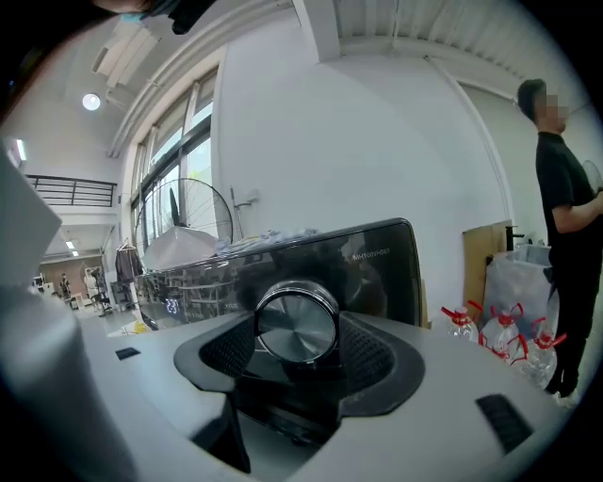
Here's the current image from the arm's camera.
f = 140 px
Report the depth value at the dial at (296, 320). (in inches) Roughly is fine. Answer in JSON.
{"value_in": 3}

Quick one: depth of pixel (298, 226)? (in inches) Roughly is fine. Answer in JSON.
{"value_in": 34}

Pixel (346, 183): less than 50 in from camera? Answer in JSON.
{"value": true}

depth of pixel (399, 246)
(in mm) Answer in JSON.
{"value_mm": 94}

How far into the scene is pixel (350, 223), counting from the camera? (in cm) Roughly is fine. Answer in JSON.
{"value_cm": 79}

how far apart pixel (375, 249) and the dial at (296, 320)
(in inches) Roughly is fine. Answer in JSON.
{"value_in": 3}

